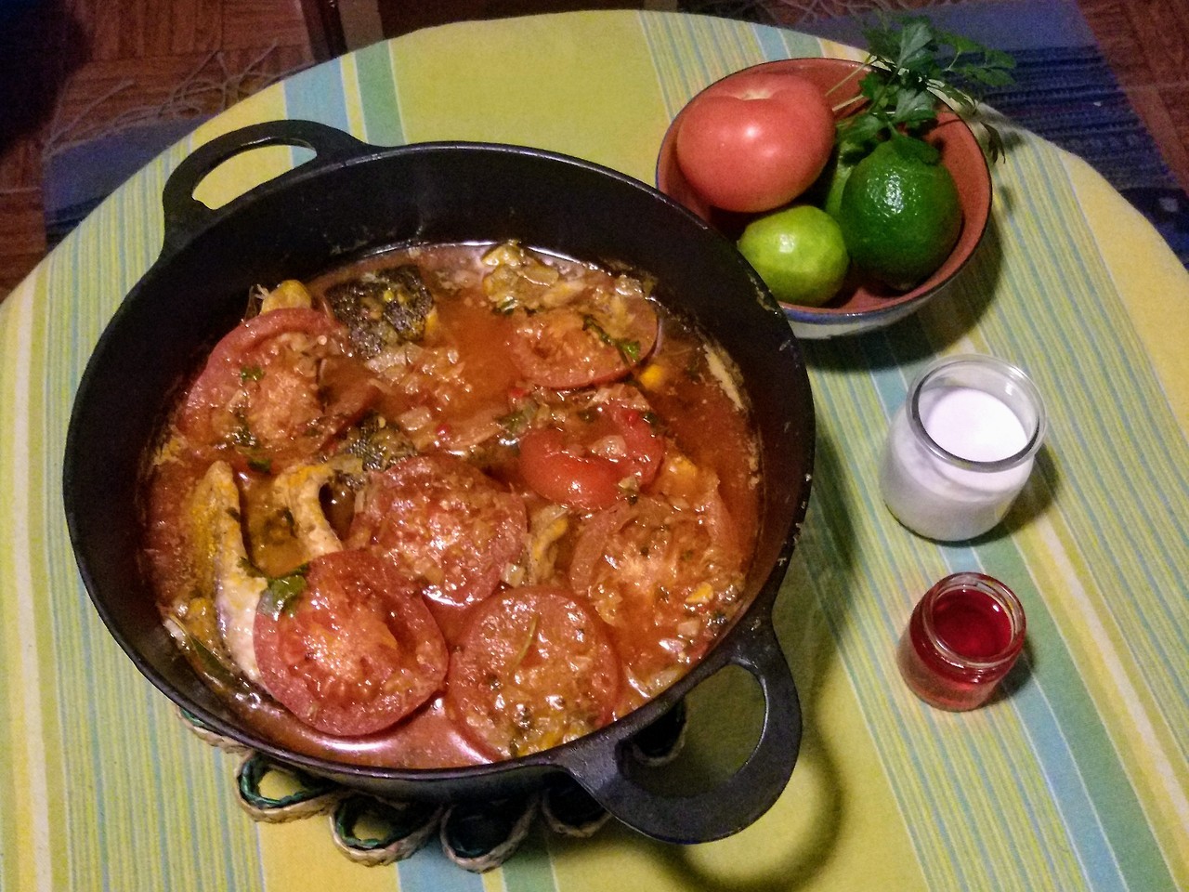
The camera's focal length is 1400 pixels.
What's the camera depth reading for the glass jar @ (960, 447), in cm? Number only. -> 60.4
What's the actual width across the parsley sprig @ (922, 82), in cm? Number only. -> 7.6
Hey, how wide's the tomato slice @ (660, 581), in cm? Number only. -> 6.8
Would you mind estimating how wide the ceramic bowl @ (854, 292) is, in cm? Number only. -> 14.9
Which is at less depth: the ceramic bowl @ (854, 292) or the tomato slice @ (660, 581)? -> tomato slice
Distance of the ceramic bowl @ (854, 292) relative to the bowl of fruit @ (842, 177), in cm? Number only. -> 5.5
